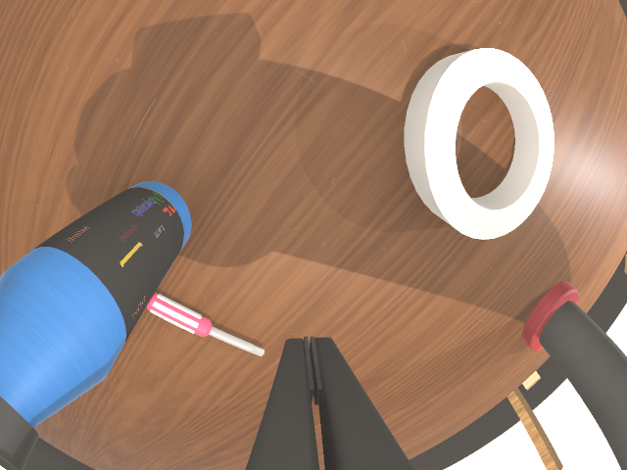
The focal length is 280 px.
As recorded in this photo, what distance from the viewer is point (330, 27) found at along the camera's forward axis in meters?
0.12

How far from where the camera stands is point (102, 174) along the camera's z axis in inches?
5.10

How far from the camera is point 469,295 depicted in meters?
0.20

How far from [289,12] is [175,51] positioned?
2.51 inches

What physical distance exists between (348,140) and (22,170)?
23.1cm

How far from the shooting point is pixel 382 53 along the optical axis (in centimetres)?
12.5

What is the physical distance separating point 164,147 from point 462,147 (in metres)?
0.18

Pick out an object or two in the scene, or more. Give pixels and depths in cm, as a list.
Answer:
- bottle (65, 317): 4.8 cm
- screwdriver (195, 322): 16.6 cm

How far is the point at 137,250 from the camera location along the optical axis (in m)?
0.09

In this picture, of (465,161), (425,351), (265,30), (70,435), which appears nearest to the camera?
(265,30)

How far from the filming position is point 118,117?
11.8 cm

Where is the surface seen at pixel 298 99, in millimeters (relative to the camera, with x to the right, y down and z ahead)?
(-6, -71, 131)

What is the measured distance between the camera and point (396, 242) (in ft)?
0.57

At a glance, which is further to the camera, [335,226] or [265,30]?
[335,226]

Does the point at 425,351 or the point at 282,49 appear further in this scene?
the point at 425,351

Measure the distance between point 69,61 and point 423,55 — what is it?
21.4 cm

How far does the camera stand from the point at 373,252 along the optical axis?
174 millimetres

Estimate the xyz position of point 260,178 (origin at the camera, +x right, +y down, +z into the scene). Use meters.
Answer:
(-0.029, -0.031, 0.146)
